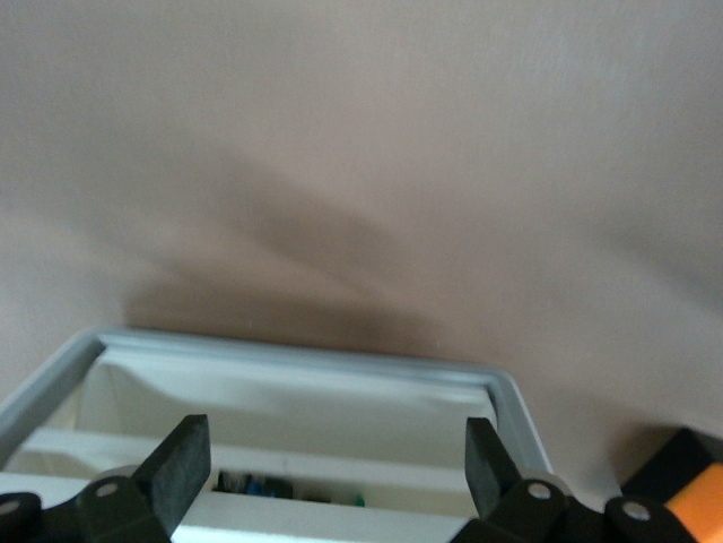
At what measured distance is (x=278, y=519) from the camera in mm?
174

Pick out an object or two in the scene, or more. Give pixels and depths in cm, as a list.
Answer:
- drawer (295, 390): 28.6 cm

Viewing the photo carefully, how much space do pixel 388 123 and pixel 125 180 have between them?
0.501 ft

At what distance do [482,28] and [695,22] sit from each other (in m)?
0.094

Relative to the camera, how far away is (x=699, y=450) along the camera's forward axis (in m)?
0.293

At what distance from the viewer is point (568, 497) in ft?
0.340

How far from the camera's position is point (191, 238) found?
0.264 meters

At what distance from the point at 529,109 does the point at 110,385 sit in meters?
0.296

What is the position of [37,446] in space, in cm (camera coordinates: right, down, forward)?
(-16.1, 8.4, 21.4)

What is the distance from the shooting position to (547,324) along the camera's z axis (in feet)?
0.906

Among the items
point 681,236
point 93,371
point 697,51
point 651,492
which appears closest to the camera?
point 697,51

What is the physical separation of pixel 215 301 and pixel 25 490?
0.132 metres

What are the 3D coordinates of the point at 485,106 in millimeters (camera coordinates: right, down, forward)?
(61, -85, 220)

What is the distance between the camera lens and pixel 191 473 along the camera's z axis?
135 mm

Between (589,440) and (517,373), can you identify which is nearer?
(517,373)

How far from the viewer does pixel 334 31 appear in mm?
208

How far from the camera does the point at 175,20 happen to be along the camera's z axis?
210mm

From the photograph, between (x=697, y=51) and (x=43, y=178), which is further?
(x=43, y=178)
